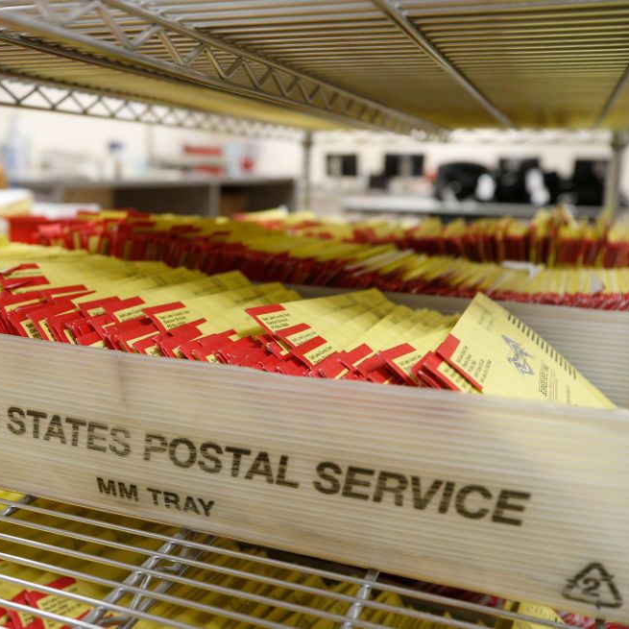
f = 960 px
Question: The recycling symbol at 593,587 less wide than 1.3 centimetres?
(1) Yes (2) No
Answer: 2

